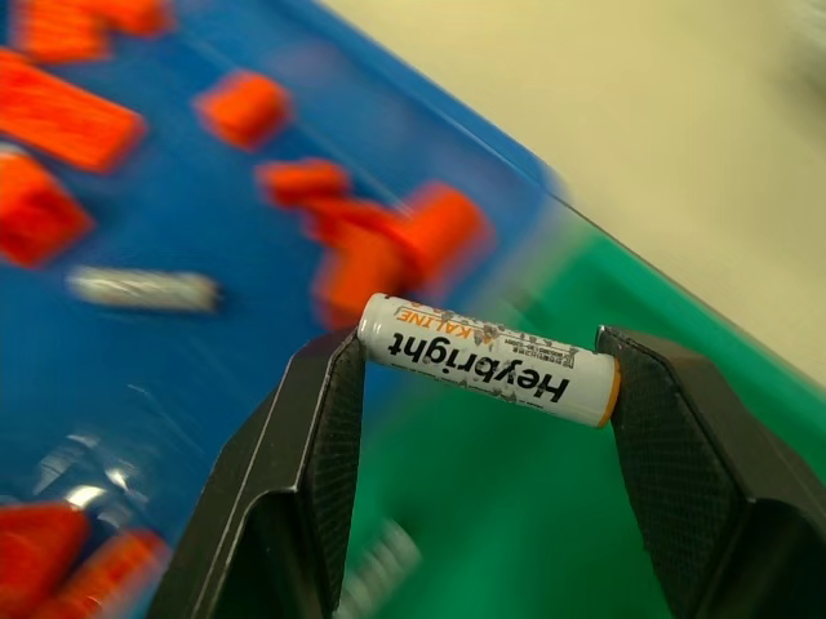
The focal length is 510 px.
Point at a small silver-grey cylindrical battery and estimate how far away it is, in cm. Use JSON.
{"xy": [105, 286], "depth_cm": 18.5}
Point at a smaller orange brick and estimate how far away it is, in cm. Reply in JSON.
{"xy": [248, 106], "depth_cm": 22.5}
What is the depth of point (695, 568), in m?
0.064
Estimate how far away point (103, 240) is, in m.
0.205
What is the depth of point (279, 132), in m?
0.232
